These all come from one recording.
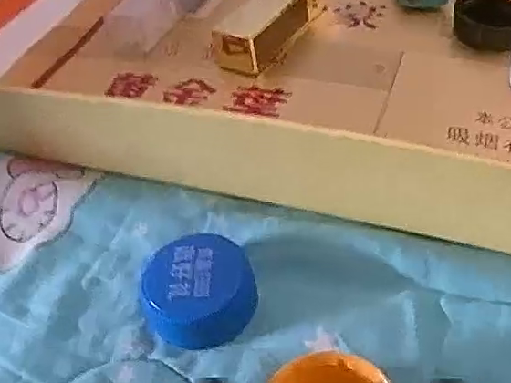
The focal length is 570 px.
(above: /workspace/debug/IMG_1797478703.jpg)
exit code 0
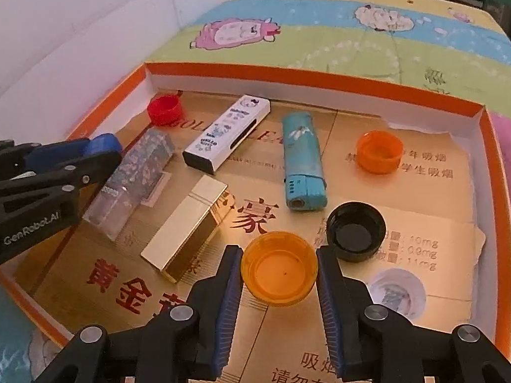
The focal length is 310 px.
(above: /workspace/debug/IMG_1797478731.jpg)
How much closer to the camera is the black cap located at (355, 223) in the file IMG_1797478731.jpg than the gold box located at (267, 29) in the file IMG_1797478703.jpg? 0.047 meters.
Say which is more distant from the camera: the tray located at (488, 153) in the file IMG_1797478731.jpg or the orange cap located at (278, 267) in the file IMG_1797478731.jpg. The tray.
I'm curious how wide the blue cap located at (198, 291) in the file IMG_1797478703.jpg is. Around 0.029 meters.
